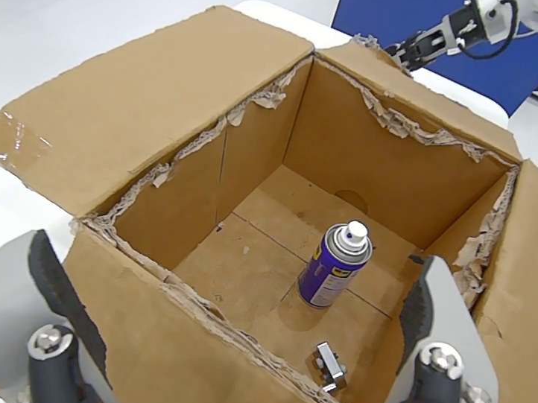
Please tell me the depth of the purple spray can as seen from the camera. 32.0 cm.
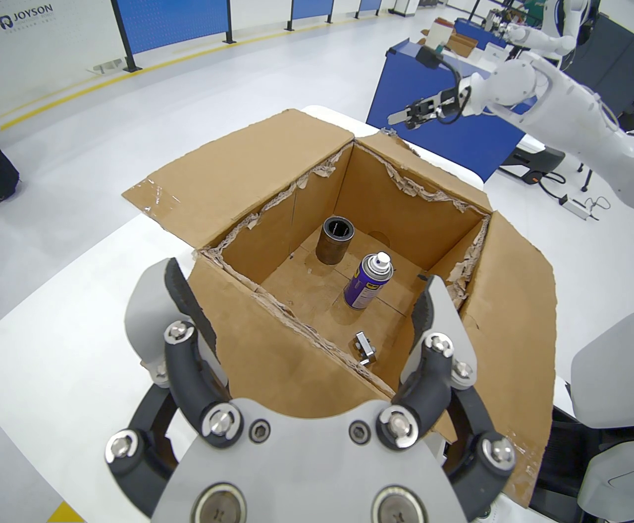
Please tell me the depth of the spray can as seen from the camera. 31.4 cm.
